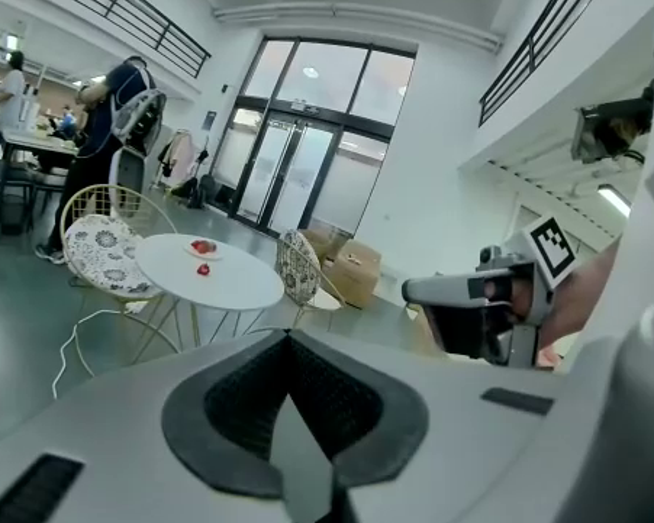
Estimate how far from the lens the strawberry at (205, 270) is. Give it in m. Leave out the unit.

0.559

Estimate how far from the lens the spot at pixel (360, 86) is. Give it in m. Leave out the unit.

3.425

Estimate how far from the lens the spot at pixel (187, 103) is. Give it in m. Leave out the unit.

3.679

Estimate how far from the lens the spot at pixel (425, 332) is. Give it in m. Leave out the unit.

3.058

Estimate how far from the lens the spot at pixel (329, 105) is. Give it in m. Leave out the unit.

3.579

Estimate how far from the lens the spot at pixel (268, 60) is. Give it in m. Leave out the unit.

3.538

